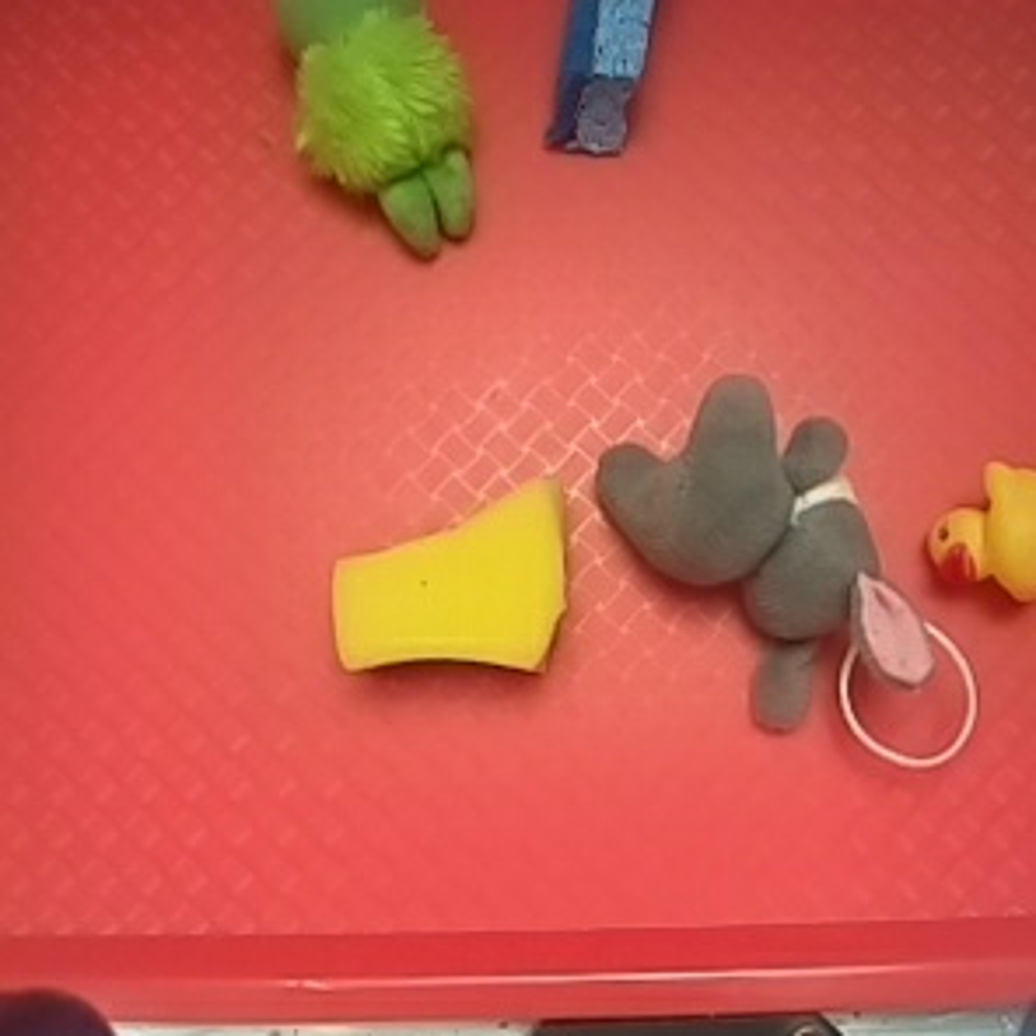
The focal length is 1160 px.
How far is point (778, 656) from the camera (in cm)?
28.7
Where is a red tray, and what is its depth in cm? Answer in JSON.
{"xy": [71, 390], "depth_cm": 30.3}
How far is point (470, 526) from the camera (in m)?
0.271
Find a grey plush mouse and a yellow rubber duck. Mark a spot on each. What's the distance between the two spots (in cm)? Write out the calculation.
Grey plush mouse: at (733, 512), depth ≈ 25.4 cm
Yellow rubber duck: at (1013, 540), depth ≈ 27.0 cm
Difference in the image plane ≈ 6.9 cm
Depth difference = 27.0 - 25.4 = 1.6 cm
Straight-line distance = √(difference in the image plane² + depth difference²) = √(6.9² + 1.6²) = 7.1 cm
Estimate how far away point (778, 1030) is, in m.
0.275
